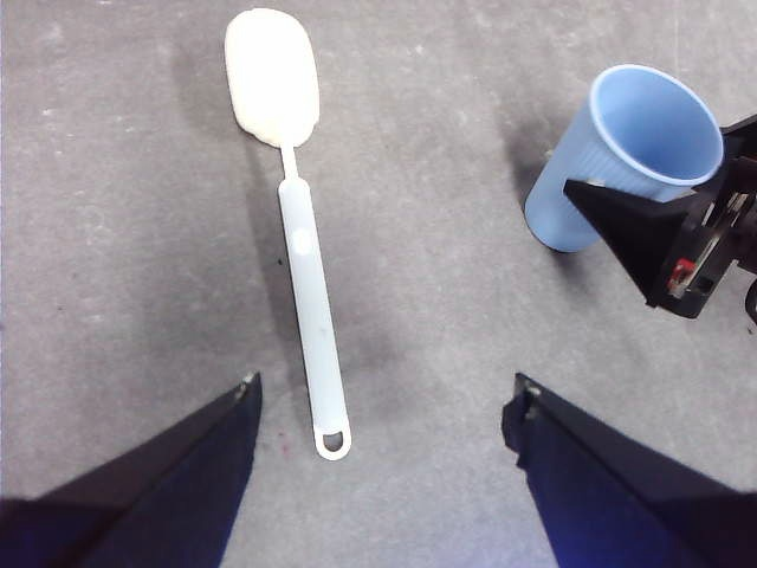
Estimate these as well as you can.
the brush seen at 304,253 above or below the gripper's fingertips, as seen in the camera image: above
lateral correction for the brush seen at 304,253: left
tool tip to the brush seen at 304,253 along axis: 18.4 centimetres
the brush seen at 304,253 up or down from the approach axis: down
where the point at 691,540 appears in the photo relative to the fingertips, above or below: below
